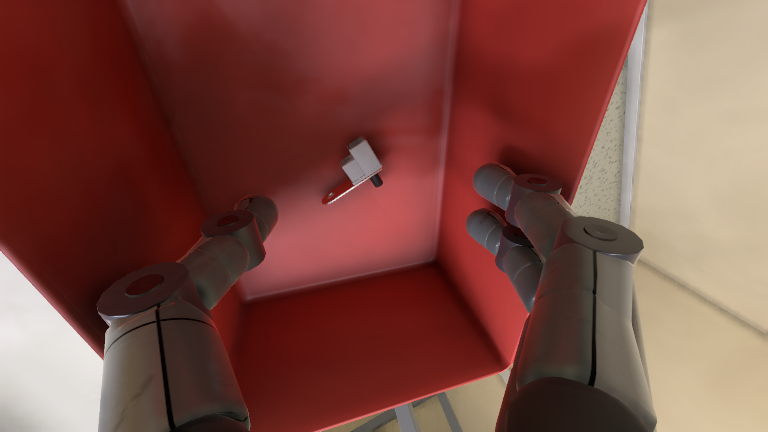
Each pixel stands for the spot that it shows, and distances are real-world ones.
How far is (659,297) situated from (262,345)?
1.789 m

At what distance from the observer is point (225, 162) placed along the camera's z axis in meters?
0.153

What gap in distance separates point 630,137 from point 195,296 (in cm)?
149.8

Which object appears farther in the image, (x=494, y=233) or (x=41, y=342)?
(x=41, y=342)

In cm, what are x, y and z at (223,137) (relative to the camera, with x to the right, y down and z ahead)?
(-8.6, -4.2, 14.7)

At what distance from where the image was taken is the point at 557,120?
10.0 centimetres

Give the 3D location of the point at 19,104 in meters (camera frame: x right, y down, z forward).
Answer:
(-0.089, -0.027, 0.066)

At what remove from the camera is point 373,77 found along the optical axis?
0.152 metres

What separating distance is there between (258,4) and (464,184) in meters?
0.139

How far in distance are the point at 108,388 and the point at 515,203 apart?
0.118 metres

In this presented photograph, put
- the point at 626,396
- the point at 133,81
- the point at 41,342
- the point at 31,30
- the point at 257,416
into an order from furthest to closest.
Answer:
the point at 41,342 → the point at 257,416 → the point at 133,81 → the point at 31,30 → the point at 626,396

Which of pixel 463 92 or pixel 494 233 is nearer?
pixel 494 233

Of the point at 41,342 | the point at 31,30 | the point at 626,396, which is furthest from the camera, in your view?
the point at 41,342

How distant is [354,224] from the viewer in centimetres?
19.6

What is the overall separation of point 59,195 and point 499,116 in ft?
0.518

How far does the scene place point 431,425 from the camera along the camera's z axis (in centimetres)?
132.8

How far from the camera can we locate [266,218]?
0.378 ft

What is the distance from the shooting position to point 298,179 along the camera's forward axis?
0.554 ft

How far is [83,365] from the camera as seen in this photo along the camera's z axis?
0.641ft

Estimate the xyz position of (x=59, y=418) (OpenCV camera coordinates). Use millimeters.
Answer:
(-253, 158, 213)

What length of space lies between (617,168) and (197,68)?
5.114 ft

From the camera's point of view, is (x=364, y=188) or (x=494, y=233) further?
(x=364, y=188)

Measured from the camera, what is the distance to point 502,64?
122mm
